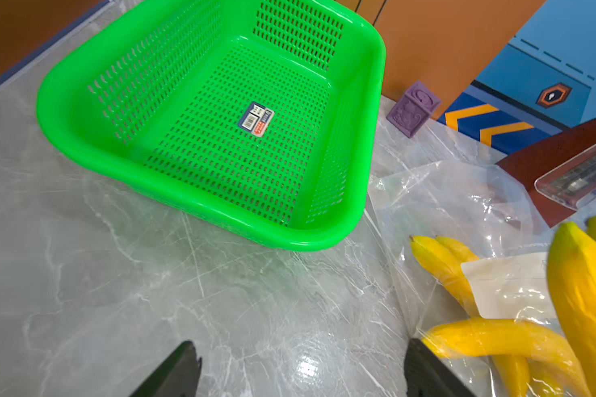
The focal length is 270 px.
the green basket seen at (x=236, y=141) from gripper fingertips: 295mm
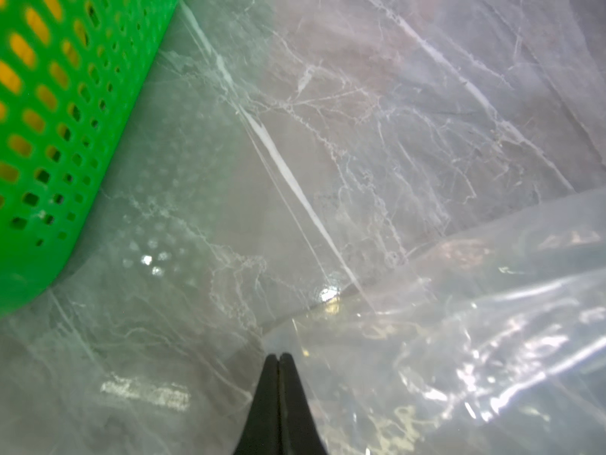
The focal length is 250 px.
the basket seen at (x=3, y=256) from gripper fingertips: 97mm
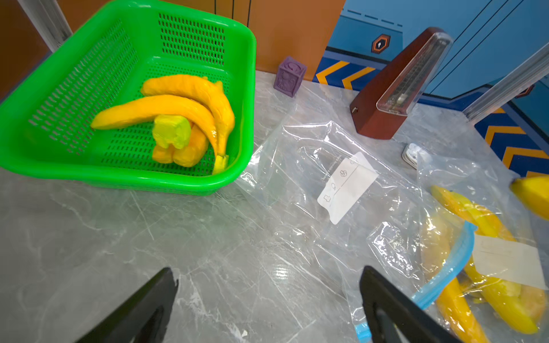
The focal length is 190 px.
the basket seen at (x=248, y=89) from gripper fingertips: 267mm
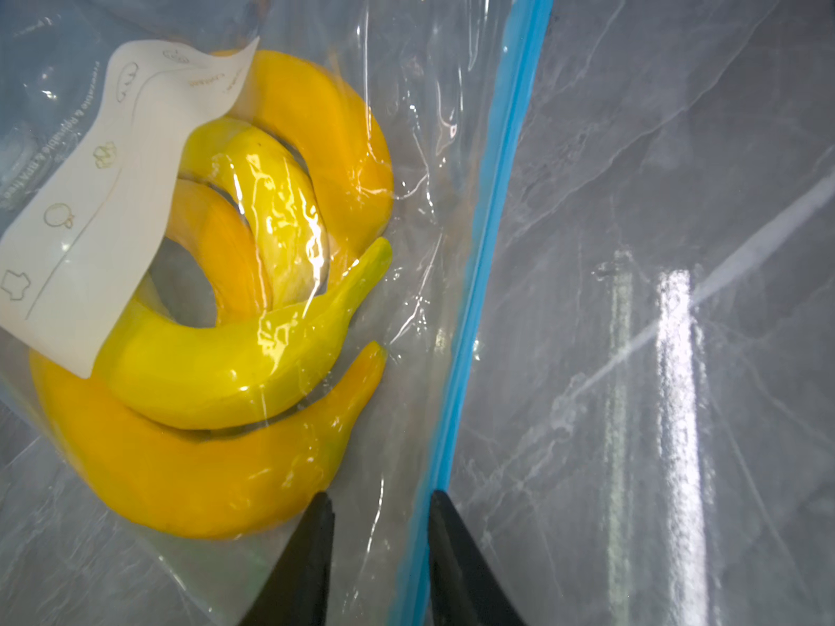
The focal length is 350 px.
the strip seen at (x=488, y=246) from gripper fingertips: 98mm
